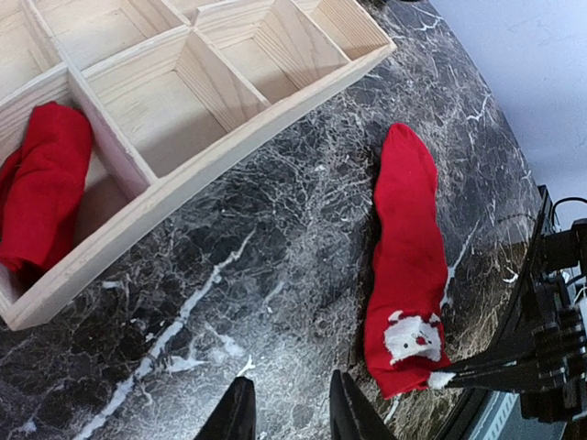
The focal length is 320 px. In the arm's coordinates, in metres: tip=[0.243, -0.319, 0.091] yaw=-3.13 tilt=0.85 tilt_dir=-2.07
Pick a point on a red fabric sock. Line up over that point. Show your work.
Red fabric sock: at (404, 332)
Going straight down, the gripper lands at: (219, 355)
Gap right in the image ≈ 0.126 m
Gap up in the image ≈ 0.006 m
Image right, in the arm's axes = (cos(yaw), sin(yaw)) = (cos(-3.13), sin(-3.13)) = (-1.000, -0.012)
Image up, in the arm's axes = (-sin(yaw), cos(yaw)) = (0.012, -1.000)
Move = gap right × image right + gap up × image up = 0.126 × (-1.000, -0.012) + 0.006 × (0.012, -1.000) = (-0.126, -0.008) m
New position = tip + move = (0.243, -0.319) + (-0.126, -0.008) = (0.117, -0.327) m
Distance to move = √((-0.126)² + (-0.008)²) = 0.126 m
Lined up to begin with (within 0.02 m)? 0.126 ≥ 0.02, so no
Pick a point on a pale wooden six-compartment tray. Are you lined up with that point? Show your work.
Pale wooden six-compartment tray: at (182, 84)
Going straight down, the gripper lands at: (219, 355)
Gap right in the image ≈ -0.035 m
Gap up in the image ≈ 0.162 m
Image right, in the arm's axes = (cos(yaw), sin(yaw)) = (cos(-3.13), sin(-3.13)) = (-1.000, -0.012)
Image up, in the arm's axes = (-sin(yaw), cos(yaw)) = (0.012, -1.000)
Move = gap right × image right + gap up × image up = -0.035 × (-1.000, -0.012) + 0.162 × (0.012, -1.000) = (0.037, -0.162) m
New position = tip + move = (0.243, -0.319) + (0.037, -0.162) = (0.280, -0.481) m
Distance to move = √(0.037² + (-0.162)²) = 0.166 m
Lined up (within 0.02 m)? 0.166 ≥ 0.02, so no
